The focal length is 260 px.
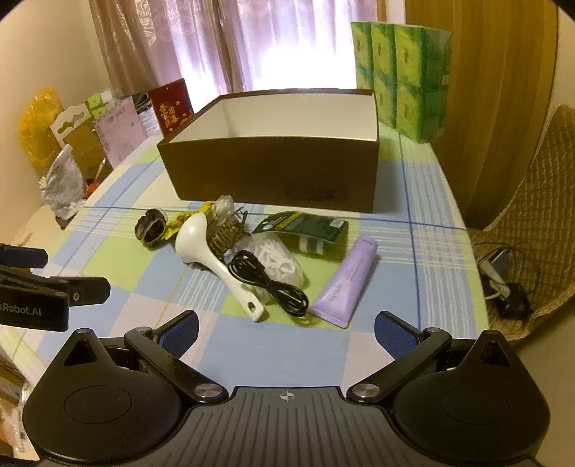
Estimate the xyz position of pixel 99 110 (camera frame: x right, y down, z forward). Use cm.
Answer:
(-111.2, -82.6, 115.0)

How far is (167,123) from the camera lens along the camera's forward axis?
0.626 metres

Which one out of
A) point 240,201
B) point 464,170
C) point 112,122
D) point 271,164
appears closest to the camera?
point 271,164

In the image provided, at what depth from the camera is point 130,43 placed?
48.16 inches

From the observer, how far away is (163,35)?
3.847 feet

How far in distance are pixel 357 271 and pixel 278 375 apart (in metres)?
0.142

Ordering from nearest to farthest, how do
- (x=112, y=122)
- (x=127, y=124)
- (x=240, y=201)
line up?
1. (x=240, y=201)
2. (x=112, y=122)
3. (x=127, y=124)

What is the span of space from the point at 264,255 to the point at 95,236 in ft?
1.237

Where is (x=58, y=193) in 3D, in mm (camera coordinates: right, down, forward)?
(-1122, -272, 943)

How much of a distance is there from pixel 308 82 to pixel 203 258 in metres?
1.424

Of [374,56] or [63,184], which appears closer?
[374,56]

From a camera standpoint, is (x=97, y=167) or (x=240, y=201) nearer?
(x=240, y=201)

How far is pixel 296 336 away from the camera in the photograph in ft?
0.903

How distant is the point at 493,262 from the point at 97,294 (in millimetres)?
821

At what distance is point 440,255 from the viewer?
31.8 cm

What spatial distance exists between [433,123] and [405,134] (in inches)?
3.01

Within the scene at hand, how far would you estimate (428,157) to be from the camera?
47.9 cm

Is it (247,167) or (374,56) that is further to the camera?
(374,56)

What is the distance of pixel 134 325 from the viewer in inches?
11.87

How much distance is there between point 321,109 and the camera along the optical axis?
510 millimetres

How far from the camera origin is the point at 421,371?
66 mm

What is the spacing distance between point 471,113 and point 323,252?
676 millimetres

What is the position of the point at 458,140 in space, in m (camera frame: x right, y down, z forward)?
(0.523, -0.331, 0.651)
